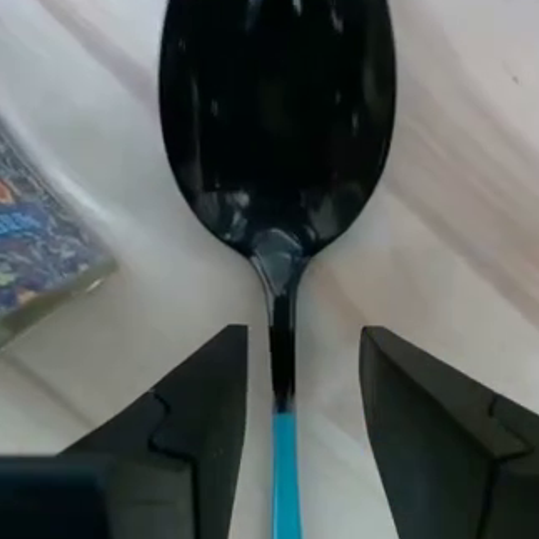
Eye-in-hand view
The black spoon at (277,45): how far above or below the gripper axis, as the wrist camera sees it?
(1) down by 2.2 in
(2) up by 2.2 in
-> (2)
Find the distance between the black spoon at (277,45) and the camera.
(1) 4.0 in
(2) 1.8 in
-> (1)
